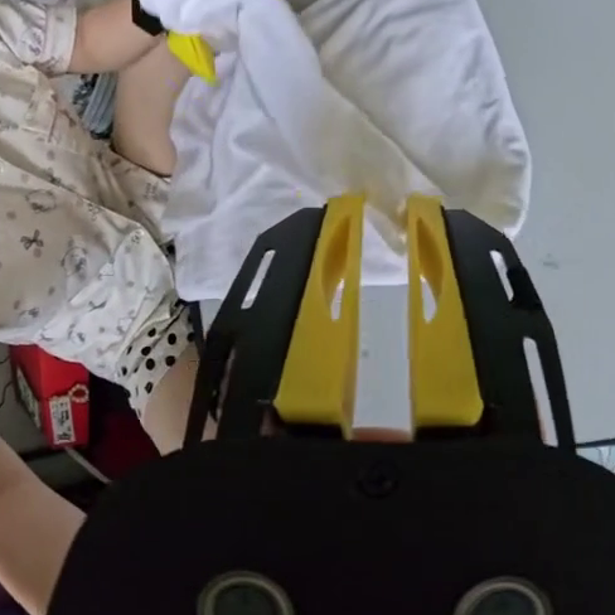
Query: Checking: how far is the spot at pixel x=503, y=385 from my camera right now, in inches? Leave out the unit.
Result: 2.5
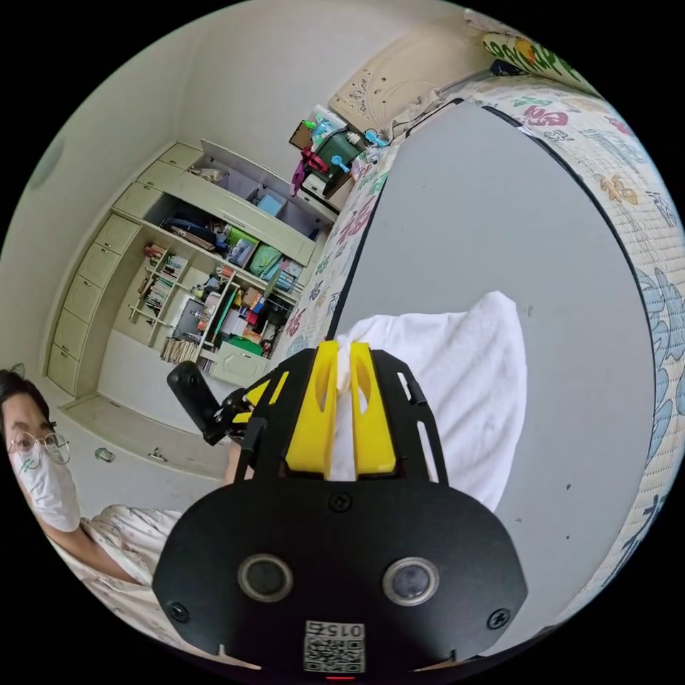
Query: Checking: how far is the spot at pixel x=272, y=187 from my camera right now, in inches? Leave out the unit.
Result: 93.9
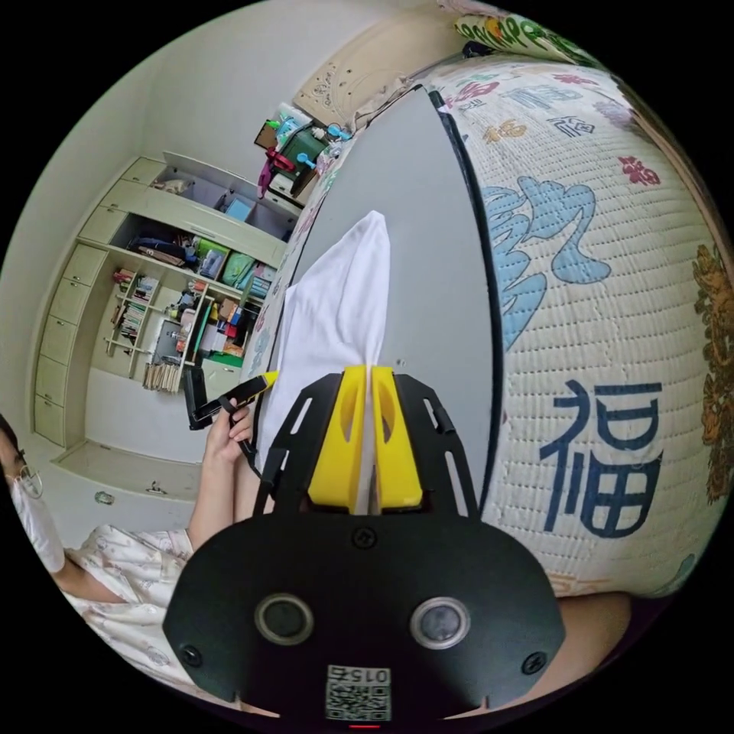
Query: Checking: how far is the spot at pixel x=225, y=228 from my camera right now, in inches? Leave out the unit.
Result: 81.5
